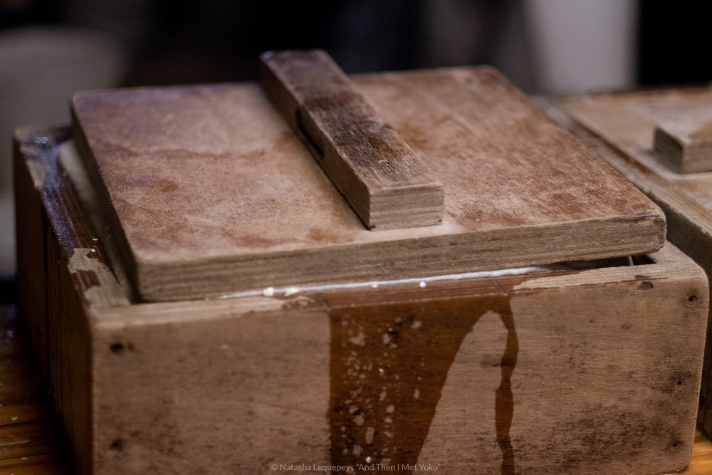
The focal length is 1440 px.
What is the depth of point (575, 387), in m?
0.77
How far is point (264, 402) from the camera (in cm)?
73.6
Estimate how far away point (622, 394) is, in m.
0.78
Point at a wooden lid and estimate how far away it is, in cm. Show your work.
Pixel: (299, 225)
Opposite edges: (90, 174), (662, 216)
Size in the image = sqrt((662 - 90)**2 + (216 - 174)**2) = 574 px
Real size ~ 31.9 cm
Distance = focal length * real size / size in the image = 1440 * 31.9 / 574 = 80.0 cm
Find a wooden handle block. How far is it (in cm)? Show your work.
Pixel: (352, 141)
Opposite edges: (273, 53), (426, 223)
Size in the image = sqrt((426 - 273)**2 + (223 - 53)**2) = 229 px
Real size ~ 13.1 cm
Distance = focal length * real size / size in the image = 1440 * 13.1 / 229 = 82.4 cm
